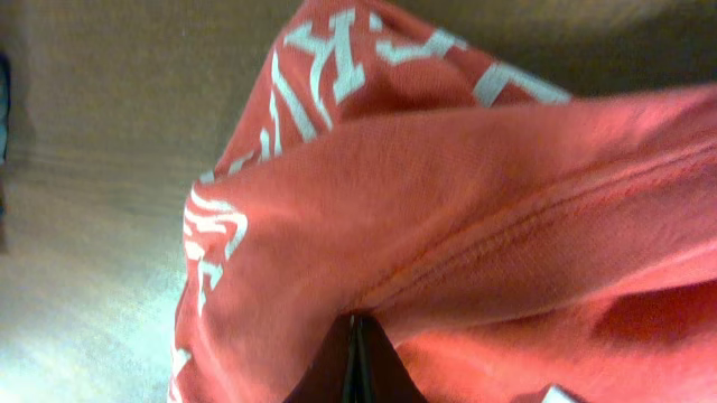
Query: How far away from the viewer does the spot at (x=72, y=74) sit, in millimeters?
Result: Around 234 millimeters.
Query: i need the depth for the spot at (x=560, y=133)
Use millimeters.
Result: It's roughly 79 millimeters from the lens.
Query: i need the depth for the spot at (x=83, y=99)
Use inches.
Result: 9 inches or so.
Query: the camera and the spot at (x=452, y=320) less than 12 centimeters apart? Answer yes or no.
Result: Yes.
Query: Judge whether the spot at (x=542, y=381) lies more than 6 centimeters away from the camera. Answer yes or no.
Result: Yes.
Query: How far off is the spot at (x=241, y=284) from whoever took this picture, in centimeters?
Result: 12 centimeters or so.
